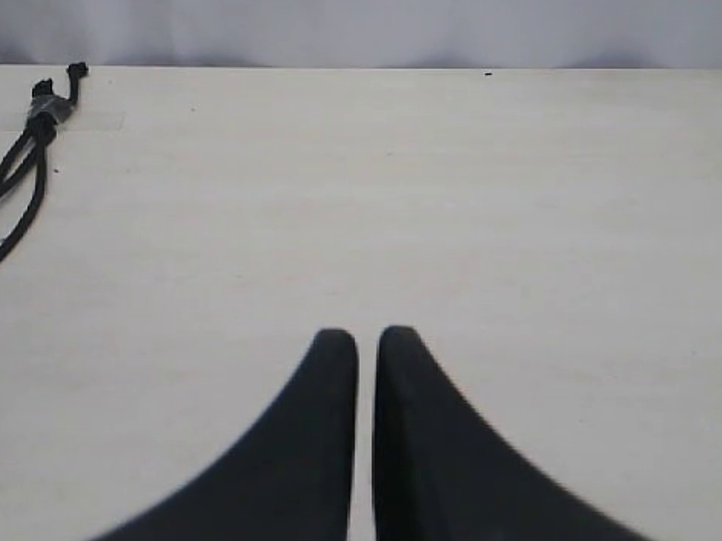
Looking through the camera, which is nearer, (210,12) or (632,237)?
(632,237)

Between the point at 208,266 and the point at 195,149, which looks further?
the point at 195,149

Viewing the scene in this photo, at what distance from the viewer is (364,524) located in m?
0.34

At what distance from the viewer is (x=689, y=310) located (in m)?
0.45

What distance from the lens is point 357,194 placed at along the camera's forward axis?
1.768 ft

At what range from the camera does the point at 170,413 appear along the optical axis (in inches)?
15.05

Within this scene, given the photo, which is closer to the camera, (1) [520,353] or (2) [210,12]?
(1) [520,353]

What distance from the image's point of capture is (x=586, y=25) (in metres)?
0.70

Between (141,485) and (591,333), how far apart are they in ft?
0.82

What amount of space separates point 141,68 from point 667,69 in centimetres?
50.5

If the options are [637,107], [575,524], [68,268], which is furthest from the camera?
[637,107]

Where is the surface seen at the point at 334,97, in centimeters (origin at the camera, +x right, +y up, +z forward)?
(-2.4, 15.5, 66.4)

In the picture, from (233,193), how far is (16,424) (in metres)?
0.22

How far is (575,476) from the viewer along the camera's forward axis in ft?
1.18

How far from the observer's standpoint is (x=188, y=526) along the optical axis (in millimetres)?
64

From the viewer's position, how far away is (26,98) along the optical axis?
64.5cm

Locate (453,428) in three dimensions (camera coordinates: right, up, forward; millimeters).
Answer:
(10, -18, 87)

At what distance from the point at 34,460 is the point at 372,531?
0.16m

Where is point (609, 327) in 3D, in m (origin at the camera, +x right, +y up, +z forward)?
(0.141, -0.032, 0.438)

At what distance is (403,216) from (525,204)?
8.9 cm

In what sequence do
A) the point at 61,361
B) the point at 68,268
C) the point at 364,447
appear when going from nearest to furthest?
the point at 364,447 → the point at 61,361 → the point at 68,268

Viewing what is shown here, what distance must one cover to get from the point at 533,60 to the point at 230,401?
48.4cm

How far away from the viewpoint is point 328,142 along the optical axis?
597mm
